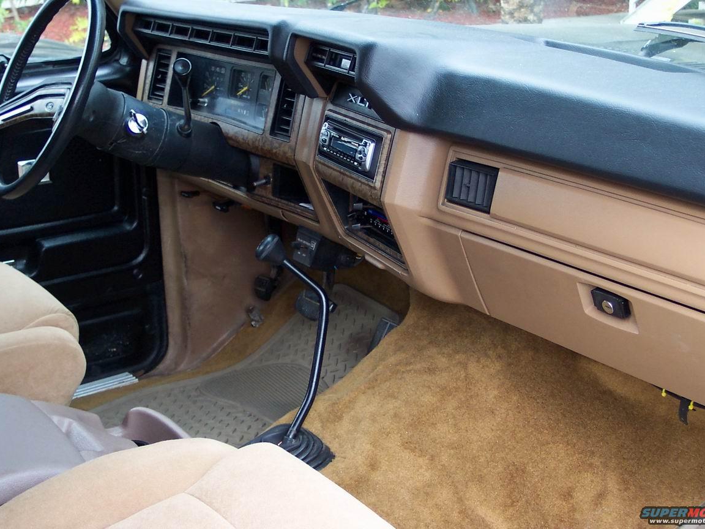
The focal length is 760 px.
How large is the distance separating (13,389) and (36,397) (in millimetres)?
57

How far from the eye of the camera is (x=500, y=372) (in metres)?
2.13

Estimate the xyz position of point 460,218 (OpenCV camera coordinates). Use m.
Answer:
(0.22, -0.09, 1.58)

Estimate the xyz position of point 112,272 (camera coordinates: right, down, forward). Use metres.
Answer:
(-0.79, 0.03, 2.49)

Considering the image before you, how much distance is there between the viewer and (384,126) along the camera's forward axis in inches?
63.9

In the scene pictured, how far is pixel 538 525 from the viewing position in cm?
178

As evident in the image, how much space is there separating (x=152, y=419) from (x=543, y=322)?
3.28 feet

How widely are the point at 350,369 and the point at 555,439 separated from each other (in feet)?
2.45

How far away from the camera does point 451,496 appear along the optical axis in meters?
1.85

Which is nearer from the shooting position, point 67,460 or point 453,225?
point 67,460

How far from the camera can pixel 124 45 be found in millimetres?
2467

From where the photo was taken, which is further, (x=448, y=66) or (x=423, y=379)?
(x=423, y=379)

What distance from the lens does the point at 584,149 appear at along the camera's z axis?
50.4 inches

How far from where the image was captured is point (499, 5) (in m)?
2.27

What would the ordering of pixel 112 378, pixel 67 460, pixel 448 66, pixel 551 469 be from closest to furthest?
pixel 67 460 → pixel 448 66 → pixel 551 469 → pixel 112 378

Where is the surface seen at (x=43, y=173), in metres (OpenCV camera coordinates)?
(-0.66, -0.20, 1.64)

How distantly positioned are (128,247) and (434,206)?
1297mm

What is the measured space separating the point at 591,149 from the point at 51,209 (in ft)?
5.54

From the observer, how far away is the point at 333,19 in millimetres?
1832

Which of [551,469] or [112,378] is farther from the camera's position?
[112,378]

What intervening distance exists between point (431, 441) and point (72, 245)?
4.12 feet

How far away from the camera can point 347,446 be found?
2.02 m

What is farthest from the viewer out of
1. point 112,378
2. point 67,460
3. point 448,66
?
point 112,378
